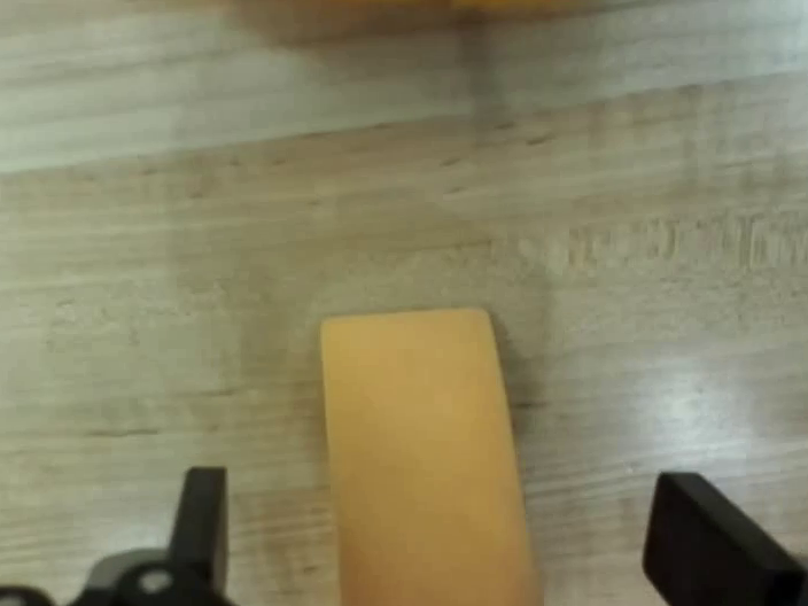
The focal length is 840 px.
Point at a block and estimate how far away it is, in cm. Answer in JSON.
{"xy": [434, 492], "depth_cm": 16.1}
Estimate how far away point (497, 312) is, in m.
0.191
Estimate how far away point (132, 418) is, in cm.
20.0
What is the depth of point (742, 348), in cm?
19.3
